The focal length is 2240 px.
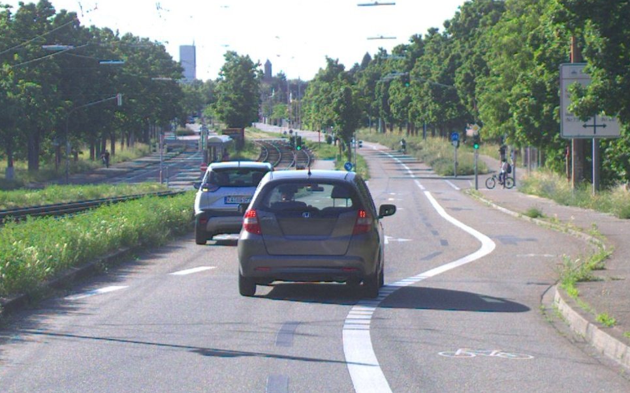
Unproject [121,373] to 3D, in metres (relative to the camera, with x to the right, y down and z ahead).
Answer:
(-1.46, 1.32, 16.84)

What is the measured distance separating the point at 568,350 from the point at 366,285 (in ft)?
20.2

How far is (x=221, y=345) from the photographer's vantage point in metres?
19.5

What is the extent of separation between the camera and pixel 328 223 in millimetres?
25350

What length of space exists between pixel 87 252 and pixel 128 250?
16.6ft

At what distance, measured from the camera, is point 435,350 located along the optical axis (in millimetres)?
19314

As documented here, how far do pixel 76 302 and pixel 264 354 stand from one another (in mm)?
7075

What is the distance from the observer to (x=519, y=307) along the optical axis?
26.2 metres

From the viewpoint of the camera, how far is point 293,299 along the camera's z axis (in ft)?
85.9

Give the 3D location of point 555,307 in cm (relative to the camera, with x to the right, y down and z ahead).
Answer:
(281, 129, 2610)

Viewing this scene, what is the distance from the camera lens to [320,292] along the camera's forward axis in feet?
90.8

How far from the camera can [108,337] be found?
2028cm

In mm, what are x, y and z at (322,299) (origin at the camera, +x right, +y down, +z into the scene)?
(91, 1204, 26266)

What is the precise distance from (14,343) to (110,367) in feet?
7.97

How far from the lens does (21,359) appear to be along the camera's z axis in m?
17.9

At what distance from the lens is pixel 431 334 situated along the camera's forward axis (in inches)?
827

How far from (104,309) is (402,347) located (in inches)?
214
